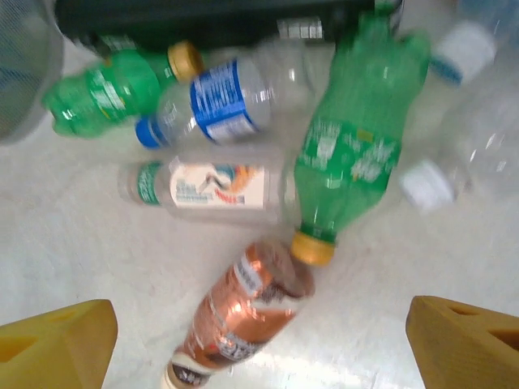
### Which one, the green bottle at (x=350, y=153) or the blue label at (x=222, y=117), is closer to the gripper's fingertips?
The green bottle

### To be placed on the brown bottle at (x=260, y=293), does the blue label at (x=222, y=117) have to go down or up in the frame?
Down

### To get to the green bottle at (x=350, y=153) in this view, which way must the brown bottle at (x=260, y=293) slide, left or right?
Right

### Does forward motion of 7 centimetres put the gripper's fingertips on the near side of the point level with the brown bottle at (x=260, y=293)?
Yes

